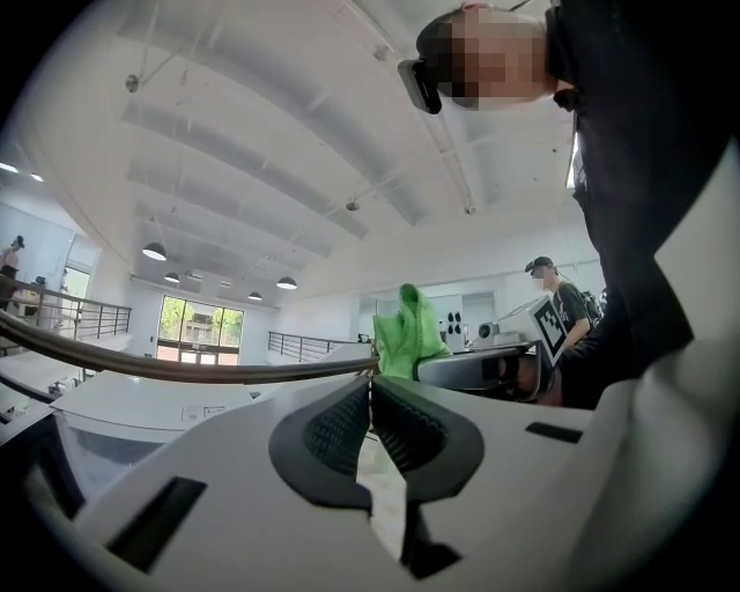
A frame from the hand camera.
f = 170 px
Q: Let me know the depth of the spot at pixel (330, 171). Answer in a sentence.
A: Its depth is about 2.49 metres.
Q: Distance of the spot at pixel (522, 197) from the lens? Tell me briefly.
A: 2.28 metres or so.
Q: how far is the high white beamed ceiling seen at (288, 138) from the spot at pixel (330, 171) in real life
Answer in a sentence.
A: I get 0.83 metres.
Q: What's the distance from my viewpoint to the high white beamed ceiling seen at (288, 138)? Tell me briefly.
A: Estimated at 1.86 metres.
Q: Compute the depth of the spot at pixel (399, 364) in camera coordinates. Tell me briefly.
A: Somewhere near 0.15 metres.
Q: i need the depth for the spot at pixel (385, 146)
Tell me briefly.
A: Around 2.00 metres.
